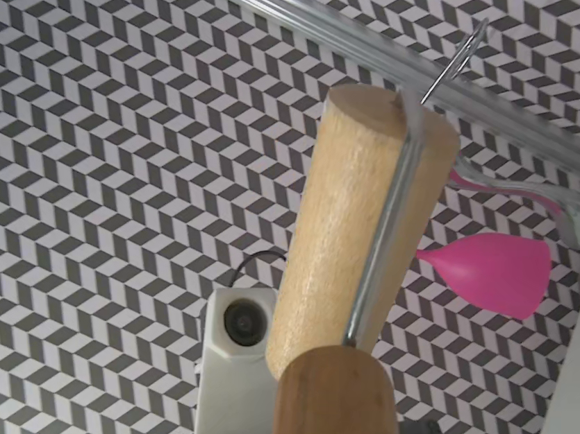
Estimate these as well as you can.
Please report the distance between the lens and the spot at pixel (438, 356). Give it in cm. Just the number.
63.0
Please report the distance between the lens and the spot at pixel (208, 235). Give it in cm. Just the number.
65.5
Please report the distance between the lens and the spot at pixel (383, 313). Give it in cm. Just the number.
13.1
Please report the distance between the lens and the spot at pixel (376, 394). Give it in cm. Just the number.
10.2
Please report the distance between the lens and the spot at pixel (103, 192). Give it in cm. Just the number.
66.4
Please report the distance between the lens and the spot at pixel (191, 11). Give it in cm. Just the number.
73.3
